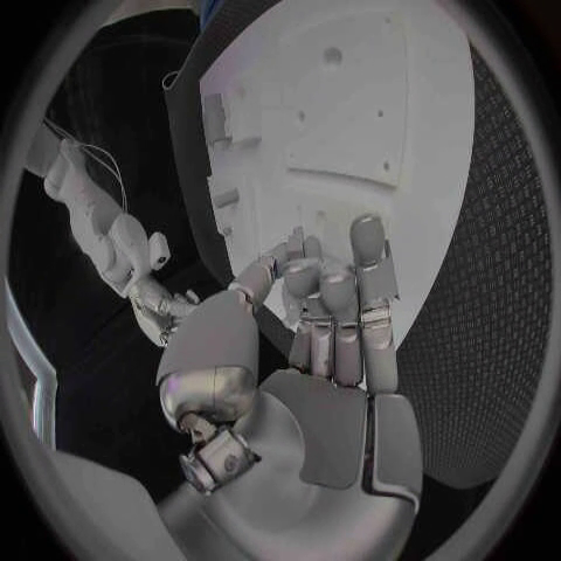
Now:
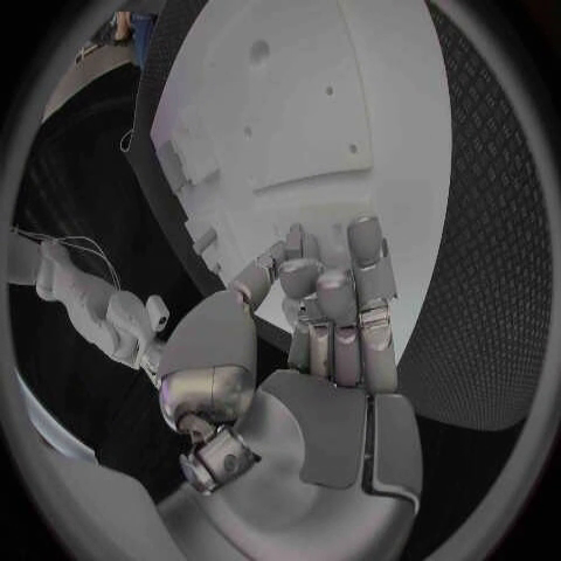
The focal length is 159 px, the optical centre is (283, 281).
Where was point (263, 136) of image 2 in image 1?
[313, 125]
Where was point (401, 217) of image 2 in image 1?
[411, 238]
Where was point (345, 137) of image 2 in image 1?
[382, 154]
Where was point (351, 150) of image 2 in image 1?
[384, 166]
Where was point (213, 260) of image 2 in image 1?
[226, 222]
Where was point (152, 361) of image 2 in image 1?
[141, 294]
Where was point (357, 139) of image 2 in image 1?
[391, 159]
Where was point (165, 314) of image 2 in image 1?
[166, 255]
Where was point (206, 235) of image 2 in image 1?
[227, 194]
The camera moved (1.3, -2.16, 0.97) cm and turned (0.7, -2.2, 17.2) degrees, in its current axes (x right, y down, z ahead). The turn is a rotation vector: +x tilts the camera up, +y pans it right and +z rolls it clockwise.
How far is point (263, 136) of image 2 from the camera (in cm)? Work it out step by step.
Same point in image 1: (313, 125)
Lens distortion: too large to triangulate
Depth: about 10.8 cm
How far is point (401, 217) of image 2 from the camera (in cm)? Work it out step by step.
Same point in image 1: (411, 238)
Lens distortion: too large to triangulate
Depth: about 9.1 cm
